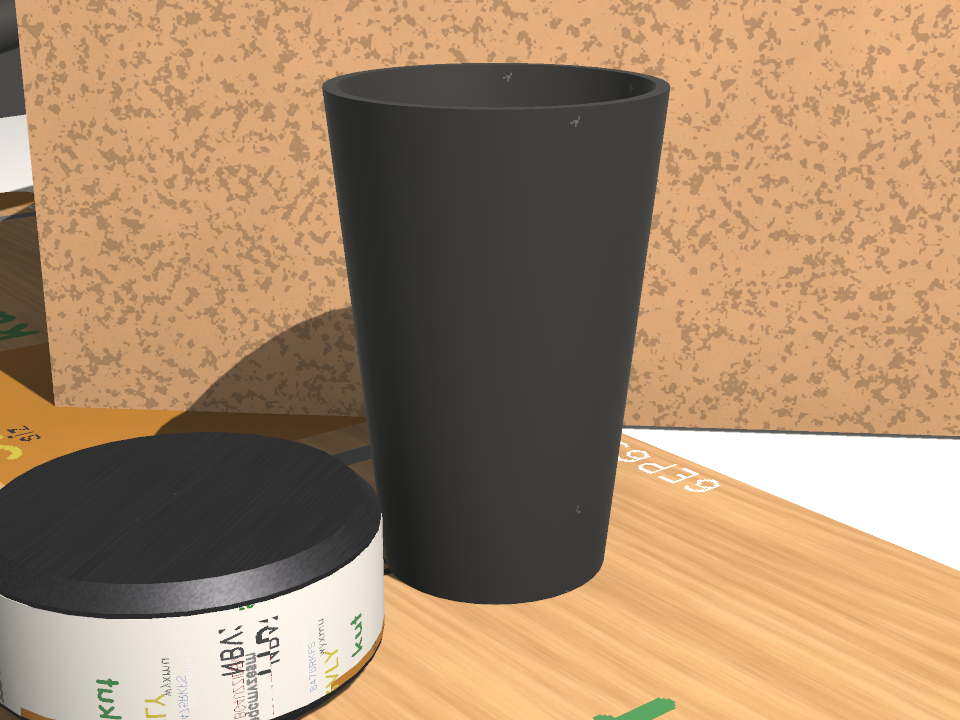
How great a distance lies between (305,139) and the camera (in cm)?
42.1

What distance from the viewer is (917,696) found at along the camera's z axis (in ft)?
0.963

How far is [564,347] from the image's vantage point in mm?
308

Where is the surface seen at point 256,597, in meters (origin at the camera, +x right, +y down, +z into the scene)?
(-0.041, 0.044, 0.268)

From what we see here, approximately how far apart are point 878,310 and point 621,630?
0.152 metres

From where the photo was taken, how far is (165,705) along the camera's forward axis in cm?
26.8

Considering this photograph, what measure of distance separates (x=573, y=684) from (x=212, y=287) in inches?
7.63

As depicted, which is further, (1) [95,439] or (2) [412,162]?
(1) [95,439]

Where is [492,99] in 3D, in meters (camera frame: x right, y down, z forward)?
(0.003, -0.064, 0.356)

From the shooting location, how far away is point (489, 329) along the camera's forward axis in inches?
11.93

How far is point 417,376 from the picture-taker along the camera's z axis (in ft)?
1.026

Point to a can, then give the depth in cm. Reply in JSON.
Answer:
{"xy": [187, 580], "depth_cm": 26.6}

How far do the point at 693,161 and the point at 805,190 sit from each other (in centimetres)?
3.3

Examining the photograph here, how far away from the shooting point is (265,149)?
423 mm

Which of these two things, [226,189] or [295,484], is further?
[226,189]

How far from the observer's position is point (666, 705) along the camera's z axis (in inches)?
11.43

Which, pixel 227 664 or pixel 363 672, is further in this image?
pixel 363 672
